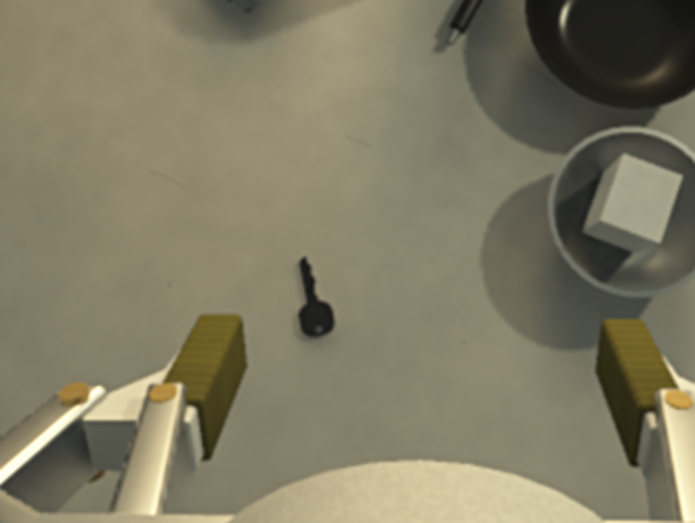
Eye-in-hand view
Camera distance of the block located at (633, 204)?
Roughly 34.9 centimetres
what depth is point (446, 307) at
Roughly 40.2 centimetres
If I'm looking through this camera, how far away is the plug located at (467, 11)?
Roughly 40.9 centimetres
What distance separates the key located at (313, 305) from the camera?
Roughly 40.8 centimetres
How much distance separates the camera from point (318, 341)?
Roughly 40.8 centimetres
